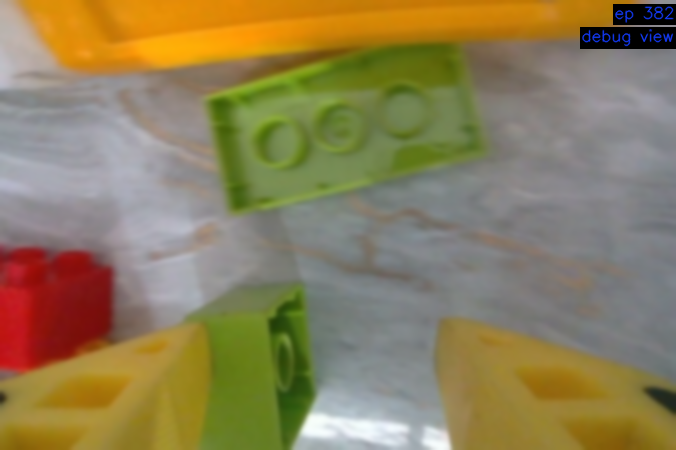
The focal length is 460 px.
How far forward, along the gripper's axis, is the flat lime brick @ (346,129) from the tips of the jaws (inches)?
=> 1.4
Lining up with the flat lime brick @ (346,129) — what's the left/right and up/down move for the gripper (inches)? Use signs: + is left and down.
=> (-0.2, -1.3)
